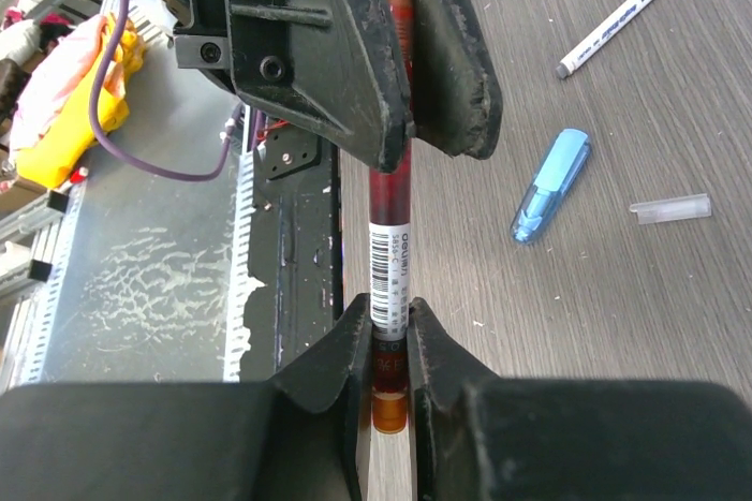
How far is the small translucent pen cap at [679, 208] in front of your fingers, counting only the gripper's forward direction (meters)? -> Still 0.117 m.
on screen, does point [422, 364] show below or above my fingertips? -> Point [422, 364] appears below the fingertips in the frame.
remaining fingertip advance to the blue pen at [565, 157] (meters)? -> 0.175 m ahead.
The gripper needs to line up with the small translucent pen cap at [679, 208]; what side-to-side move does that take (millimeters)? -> 176 mm right, more or less.
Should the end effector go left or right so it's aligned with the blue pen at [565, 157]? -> Right!
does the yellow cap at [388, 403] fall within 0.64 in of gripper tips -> no
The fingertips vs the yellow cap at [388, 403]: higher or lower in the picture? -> In the picture, the fingertips appear higher than the yellow cap at [388, 403].
